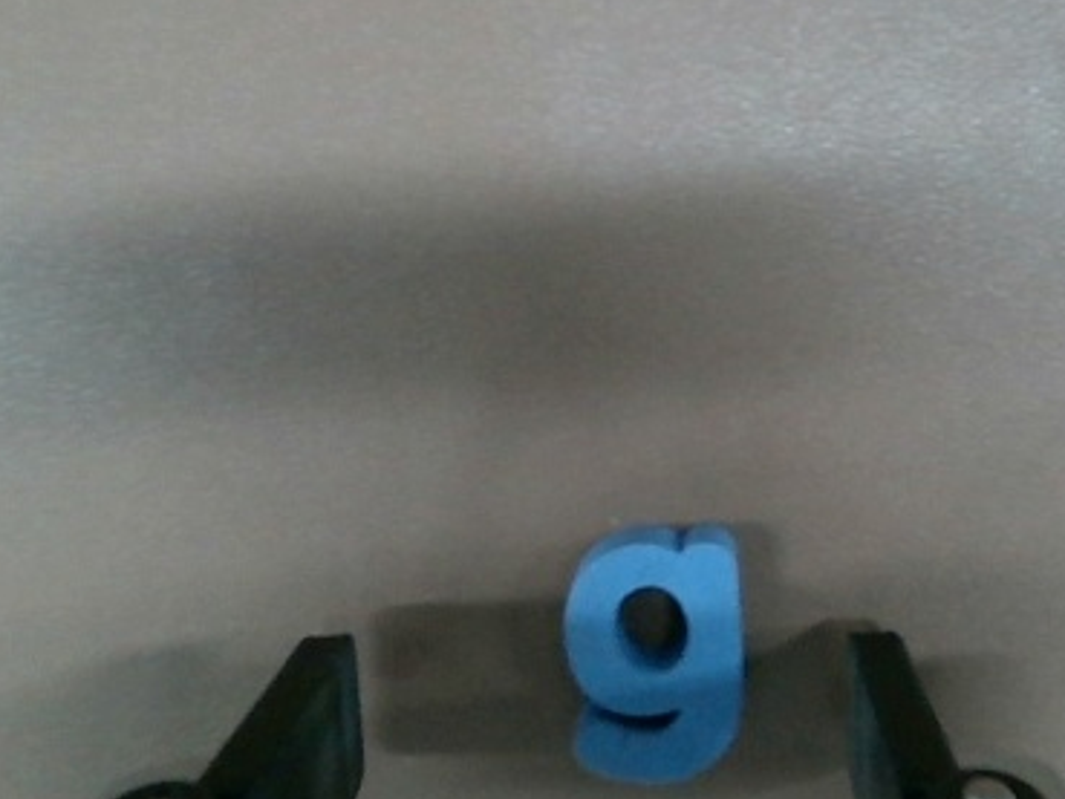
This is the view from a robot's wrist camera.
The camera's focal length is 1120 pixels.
- the blue letter width estimate: 2 cm.
- the blue letter camera depth: 15 cm.
- the blue letter longest dimension: 3 cm.
